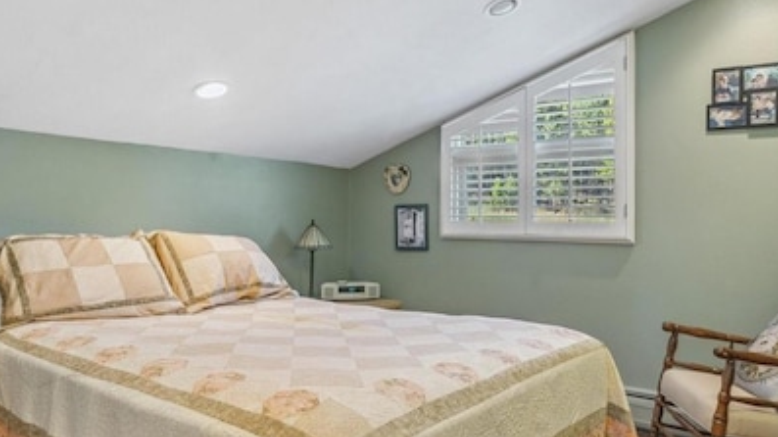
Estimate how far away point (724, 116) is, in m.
2.988
